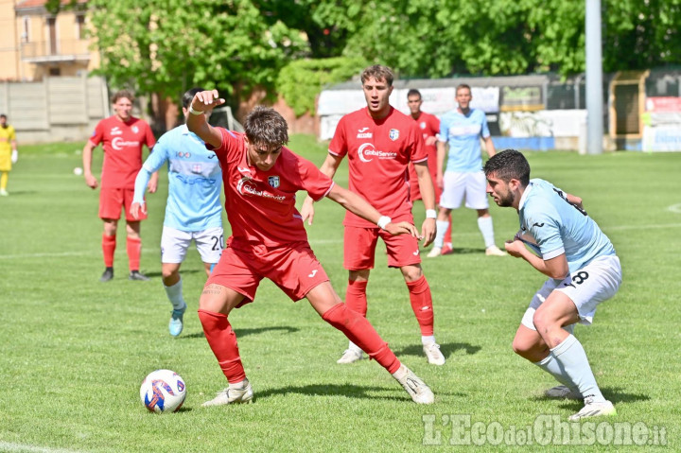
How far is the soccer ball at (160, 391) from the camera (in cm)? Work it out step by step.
Opposite edges: (139, 390), (186, 390)
Real size: about 32.0 cm
Apparent size = 186 - 139 = 47 px
Focal length: about 1730 px
Depth = focal length * real size / apparent size = 1730 * 32.0 / 47 = 1177.9 cm
